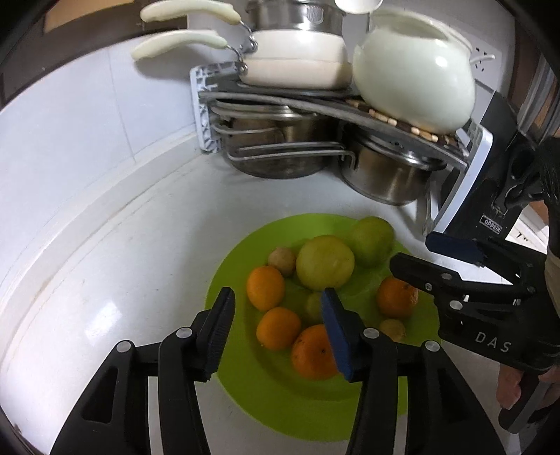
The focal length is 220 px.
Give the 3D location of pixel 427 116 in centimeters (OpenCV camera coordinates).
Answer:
(14.6, -11.8, 14.7)

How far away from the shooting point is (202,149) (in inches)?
14.00

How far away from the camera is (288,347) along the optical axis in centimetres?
14.5

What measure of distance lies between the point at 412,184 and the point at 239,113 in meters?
0.25

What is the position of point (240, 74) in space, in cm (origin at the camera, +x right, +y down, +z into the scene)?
(-5.1, -22.7, 23.2)

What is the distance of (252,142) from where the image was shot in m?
0.25

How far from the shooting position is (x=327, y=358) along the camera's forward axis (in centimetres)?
12.2

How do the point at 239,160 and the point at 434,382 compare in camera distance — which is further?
the point at 239,160

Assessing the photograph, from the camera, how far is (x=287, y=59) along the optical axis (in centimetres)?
19.2

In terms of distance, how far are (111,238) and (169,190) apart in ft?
0.38

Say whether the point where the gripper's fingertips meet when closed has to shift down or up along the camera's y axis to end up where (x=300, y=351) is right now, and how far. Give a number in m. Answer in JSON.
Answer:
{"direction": "down", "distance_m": 0.041}

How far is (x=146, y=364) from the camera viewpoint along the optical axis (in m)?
0.06

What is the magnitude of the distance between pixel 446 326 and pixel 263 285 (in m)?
0.13

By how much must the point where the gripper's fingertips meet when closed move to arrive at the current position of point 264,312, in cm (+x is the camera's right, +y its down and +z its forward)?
(-1.1, 2.8, 4.1)

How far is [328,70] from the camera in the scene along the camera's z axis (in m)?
0.20

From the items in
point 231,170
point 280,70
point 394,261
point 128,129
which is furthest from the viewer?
point 231,170

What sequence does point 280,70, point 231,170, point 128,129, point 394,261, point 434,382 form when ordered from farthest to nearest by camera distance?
point 231,170, point 128,129, point 280,70, point 394,261, point 434,382

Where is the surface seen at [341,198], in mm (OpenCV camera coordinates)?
(90, -54, 290)

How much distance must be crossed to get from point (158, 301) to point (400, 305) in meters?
0.22

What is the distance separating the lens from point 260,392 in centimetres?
12.5

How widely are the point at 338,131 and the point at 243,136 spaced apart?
0.449ft

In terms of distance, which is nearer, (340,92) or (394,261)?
(394,261)

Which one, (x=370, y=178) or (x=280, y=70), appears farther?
(x=370, y=178)

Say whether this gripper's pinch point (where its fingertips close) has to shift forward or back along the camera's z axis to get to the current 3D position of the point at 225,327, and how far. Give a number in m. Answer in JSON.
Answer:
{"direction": "back", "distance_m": 0.035}

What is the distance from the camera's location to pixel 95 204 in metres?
0.22

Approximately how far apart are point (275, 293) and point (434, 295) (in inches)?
4.51

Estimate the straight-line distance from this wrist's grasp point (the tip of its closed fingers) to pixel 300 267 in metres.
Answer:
0.05
